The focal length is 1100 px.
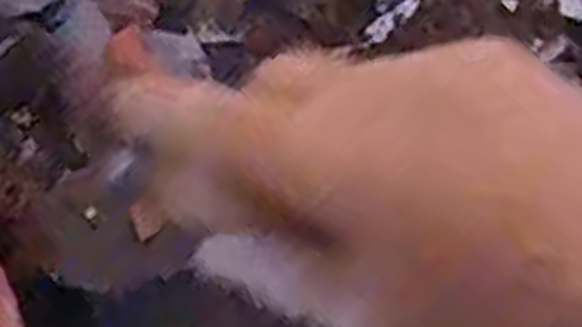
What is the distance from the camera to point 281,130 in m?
0.333

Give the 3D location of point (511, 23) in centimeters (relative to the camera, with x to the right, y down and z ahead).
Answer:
(11.7, -7.5, 59.0)

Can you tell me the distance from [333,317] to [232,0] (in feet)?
0.958

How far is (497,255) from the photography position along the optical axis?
0.322 m

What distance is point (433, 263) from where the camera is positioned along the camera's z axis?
32.6 centimetres

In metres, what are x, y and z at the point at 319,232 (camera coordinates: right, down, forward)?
(0.008, 0.021, 0.333)

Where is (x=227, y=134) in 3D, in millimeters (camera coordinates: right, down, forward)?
(-19, -9, 336)

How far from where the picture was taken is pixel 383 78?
33.9 centimetres

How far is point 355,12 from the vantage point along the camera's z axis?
23.07 inches

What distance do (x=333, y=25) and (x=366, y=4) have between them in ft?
0.070

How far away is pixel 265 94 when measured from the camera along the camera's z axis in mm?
339

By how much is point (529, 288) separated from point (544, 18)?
31.1cm

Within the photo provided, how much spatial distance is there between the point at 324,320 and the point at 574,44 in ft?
1.027

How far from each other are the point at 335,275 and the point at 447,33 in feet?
0.872

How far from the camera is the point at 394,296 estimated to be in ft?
1.090

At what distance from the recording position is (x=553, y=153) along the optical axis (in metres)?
0.333

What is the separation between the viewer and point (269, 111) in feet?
1.101

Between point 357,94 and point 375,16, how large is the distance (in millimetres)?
251
